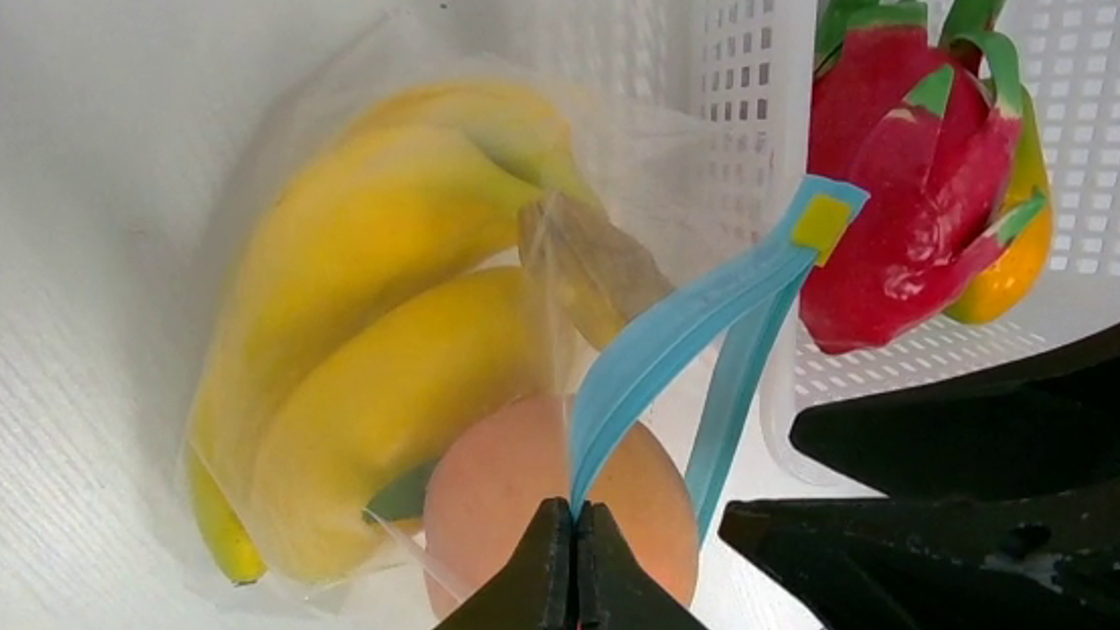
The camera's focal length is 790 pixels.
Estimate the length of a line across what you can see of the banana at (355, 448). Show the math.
True size: about 10.5 cm
Opposite edges: (260, 540), (525, 287)
Size in pixels = sqrt((525 - 260)^2 + (540 - 287)^2) = 366 px
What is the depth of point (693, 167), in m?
0.32
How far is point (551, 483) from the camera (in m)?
0.19
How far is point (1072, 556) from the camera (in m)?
0.13
